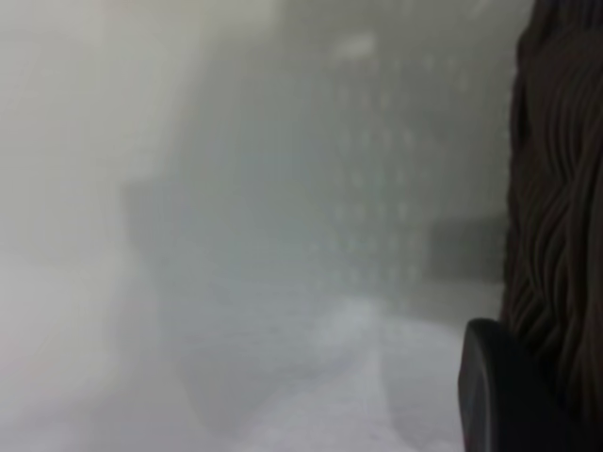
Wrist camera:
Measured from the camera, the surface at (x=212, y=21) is 16.3 cm away.
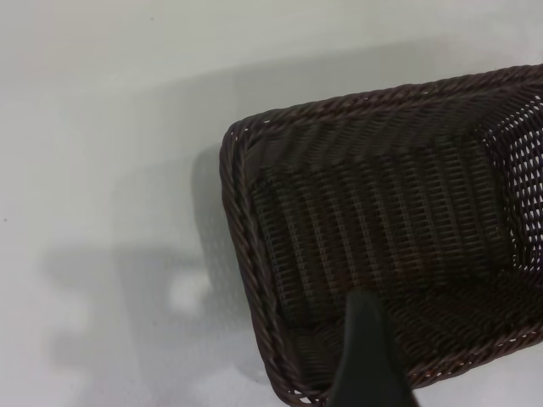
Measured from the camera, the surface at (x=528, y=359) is 49.6 cm away.
